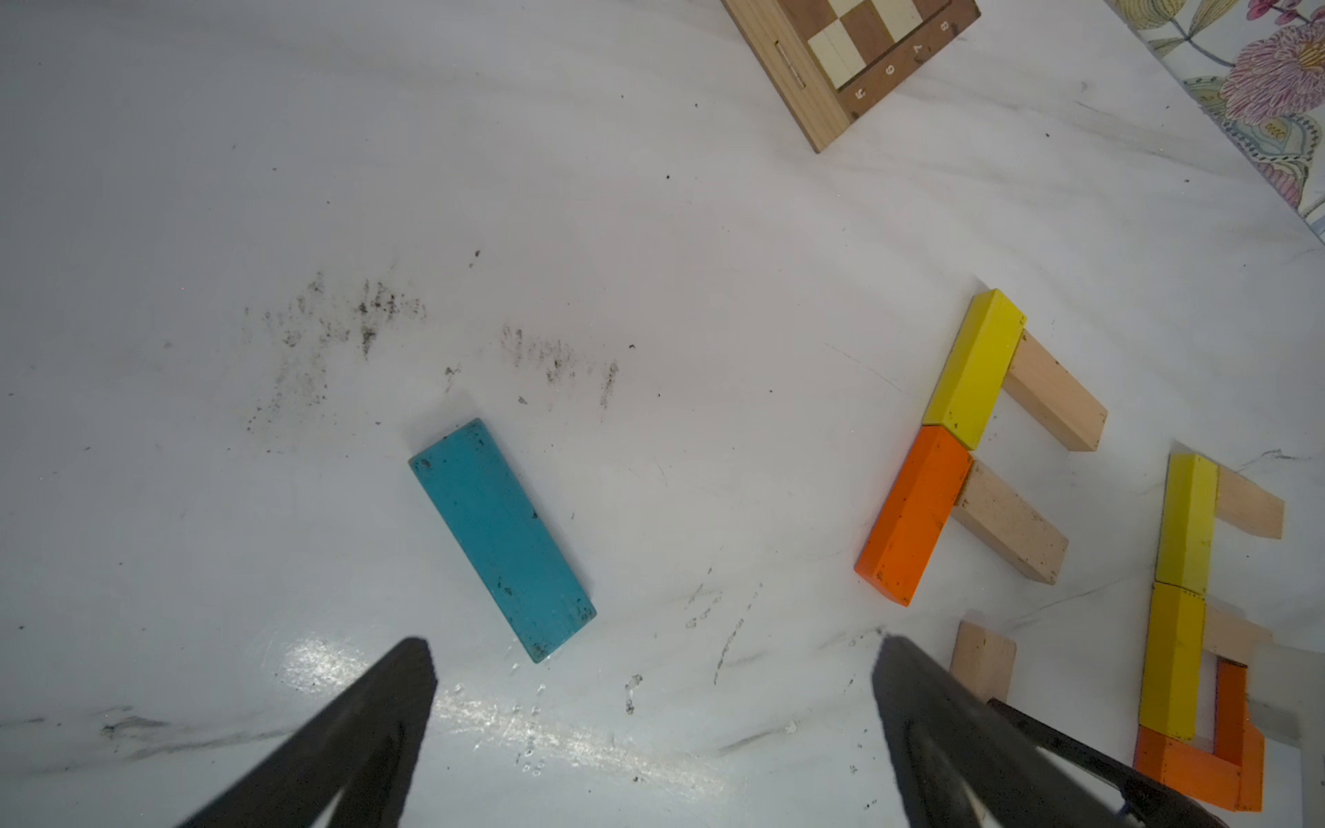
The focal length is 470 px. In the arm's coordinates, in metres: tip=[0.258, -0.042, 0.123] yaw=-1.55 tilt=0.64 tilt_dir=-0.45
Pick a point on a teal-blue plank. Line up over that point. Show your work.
Teal-blue plank: at (466, 478)
Spot straight below the gripper: (573, 551)
Error right in the picture: about -0.043 m
Error up in the picture: about 0.032 m
Picture right, in the arm's axes = (cos(yaw), sin(yaw)) = (cos(-1.55), sin(-1.55)) = (0.021, -1.000)
Picture up, in the arm's axes = (-sin(yaw), cos(yaw)) = (1.000, 0.021)
Move = error right * picture right + error up * picture up = -0.043 * (0.021, -1.000) + 0.032 * (1.000, 0.021) = (0.031, 0.044) m
Goal = tip + move = (0.258, -0.042) + (0.031, 0.044) = (0.289, 0.002) m
Distance to move = sqrt(0.031^2 + 0.044^2) = 0.054 m
Lined up before moving (within 0.02 m)? 0.054 >= 0.02, so no
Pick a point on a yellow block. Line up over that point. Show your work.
Yellow block: at (963, 401)
Spot straight below the gripper: (573, 551)
Error right in the picture: about 0.214 m
Error up in the picture: about 0.067 m
Picture right, in the arm's axes = (cos(yaw), sin(yaw)) = (cos(-1.55), sin(-1.55)) = (0.021, -1.000)
Picture up, in the arm's axes = (-sin(yaw), cos(yaw)) = (1.000, 0.021)
Move = error right * picture right + error up * picture up = 0.214 * (0.021, -1.000) + 0.067 * (1.000, 0.021) = (0.071, -0.213) m
Goal = tip + move = (0.258, -0.042) + (0.071, -0.213) = (0.329, -0.255) m
Distance to move = sqrt(0.071^2 + (-0.213)^2) = 0.225 m
Lined up before moving (within 0.02 m)? 0.225 >= 0.02, so no
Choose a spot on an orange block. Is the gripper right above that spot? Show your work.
Orange block: at (908, 527)
Spot straight below the gripper: (573, 551)
Error right in the picture: about 0.172 m
Error up in the picture: about 0.003 m
Picture right, in the arm's axes = (cos(yaw), sin(yaw)) = (cos(-1.55), sin(-1.55)) = (0.021, -1.000)
Picture up, in the arm's axes = (-sin(yaw), cos(yaw)) = (1.000, 0.021)
Move = error right * picture right + error up * picture up = 0.172 * (0.021, -1.000) + 0.003 * (1.000, 0.021) = (0.007, -0.172) m
Goal = tip + move = (0.258, -0.042) + (0.007, -0.172) = (0.265, -0.214) m
Distance to move = sqrt(0.007^2 + (-0.172)^2) = 0.172 m
Lined up (within 0.02 m)? 0.172 >= 0.02, so no
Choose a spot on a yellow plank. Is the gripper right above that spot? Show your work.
Yellow plank: at (1194, 475)
Spot straight below the gripper: (573, 551)
Error right in the picture: about 0.433 m
Error up in the picture: about 0.023 m
Picture right, in the arm's axes = (cos(yaw), sin(yaw)) = (cos(-1.55), sin(-1.55)) = (0.021, -1.000)
Picture up, in the arm's axes = (-sin(yaw), cos(yaw)) = (1.000, 0.021)
Move = error right * picture right + error up * picture up = 0.433 * (0.021, -1.000) + 0.023 * (1.000, 0.021) = (0.032, -0.433) m
Goal = tip + move = (0.258, -0.042) + (0.032, -0.433) = (0.290, -0.475) m
Distance to move = sqrt(0.032^2 + (-0.433)^2) = 0.434 m
Lined up (within 0.02 m)? 0.434 >= 0.02, so no
